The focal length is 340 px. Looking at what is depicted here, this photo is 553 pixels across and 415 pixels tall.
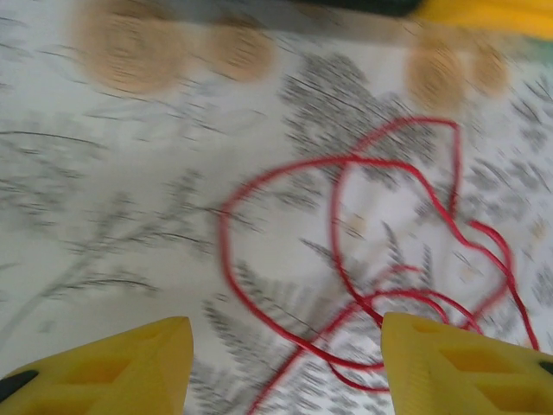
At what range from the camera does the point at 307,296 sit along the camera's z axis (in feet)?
0.472

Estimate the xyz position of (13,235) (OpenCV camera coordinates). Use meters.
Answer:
(-0.086, 0.009, 0.108)

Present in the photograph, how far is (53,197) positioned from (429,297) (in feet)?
0.551

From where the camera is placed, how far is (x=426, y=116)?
17.3cm

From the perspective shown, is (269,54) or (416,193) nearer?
(269,54)

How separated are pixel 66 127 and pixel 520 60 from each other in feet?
0.799

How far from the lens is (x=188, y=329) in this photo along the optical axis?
0.304 feet

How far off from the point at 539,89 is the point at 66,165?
10.17 inches

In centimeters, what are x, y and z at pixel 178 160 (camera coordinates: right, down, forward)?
(-3.8, -1.8, 12.8)

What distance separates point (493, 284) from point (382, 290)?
2.94 inches

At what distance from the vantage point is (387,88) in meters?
0.165

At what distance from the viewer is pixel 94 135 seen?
0.387ft

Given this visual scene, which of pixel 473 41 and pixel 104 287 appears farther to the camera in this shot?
pixel 473 41

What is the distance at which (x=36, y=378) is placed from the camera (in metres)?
0.063

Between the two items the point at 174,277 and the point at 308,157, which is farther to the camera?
the point at 308,157

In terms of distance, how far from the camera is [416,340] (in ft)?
0.242

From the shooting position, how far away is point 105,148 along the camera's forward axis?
11.9 cm

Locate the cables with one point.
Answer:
(333, 233)
